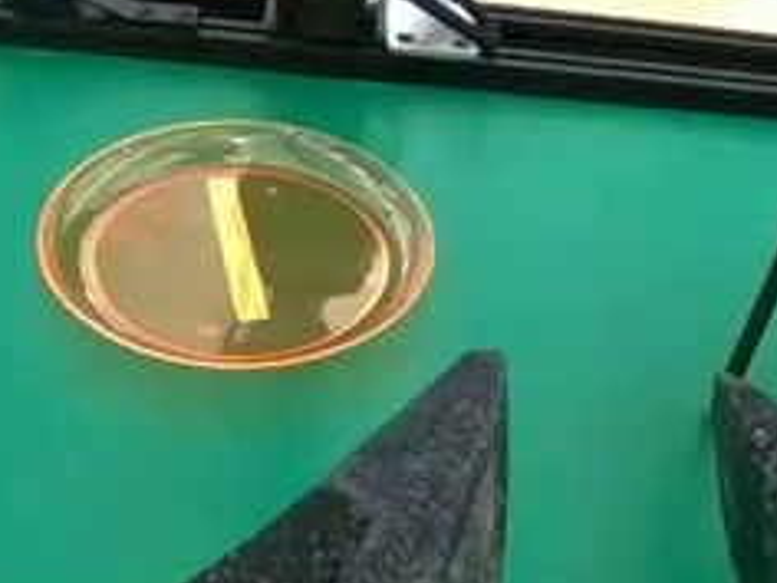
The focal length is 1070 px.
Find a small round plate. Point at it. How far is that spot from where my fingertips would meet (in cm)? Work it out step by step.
Where the fingertips would meet: at (594, 387), depth: about 10.9 cm
Small round plate: at (235, 238), depth: about 44.1 cm
Forward = object depth - fingertip depth = 44.1 - 10.9 = 33.2 cm
Right of the fingertips: about -11.7 cm
Down from the fingertips: about -0.5 cm
Straight-line distance = sqrt(forward^2 + right^2 + down^2) = sqrt(33.2^2 + (-11.7)^2 + (-0.5)^2) = 35.2 cm
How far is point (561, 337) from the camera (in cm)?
43.0
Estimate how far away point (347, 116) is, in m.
0.531
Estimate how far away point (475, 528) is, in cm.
7.7
